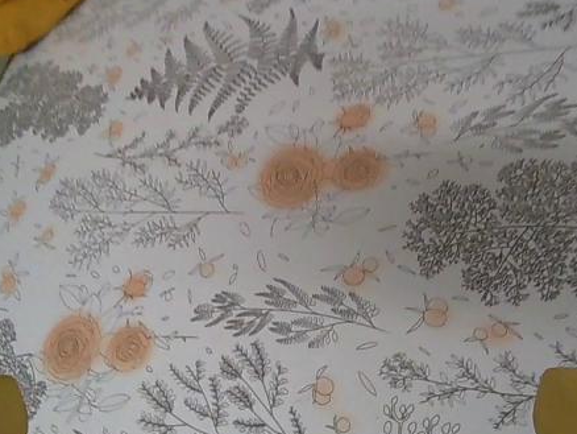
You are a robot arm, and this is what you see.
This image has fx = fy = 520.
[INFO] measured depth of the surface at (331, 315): 279 millimetres
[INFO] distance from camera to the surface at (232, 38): 394 millimetres
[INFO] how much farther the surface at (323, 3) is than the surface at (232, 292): 82 millimetres
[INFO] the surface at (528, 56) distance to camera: 314 millimetres
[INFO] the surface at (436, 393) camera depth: 249 millimetres
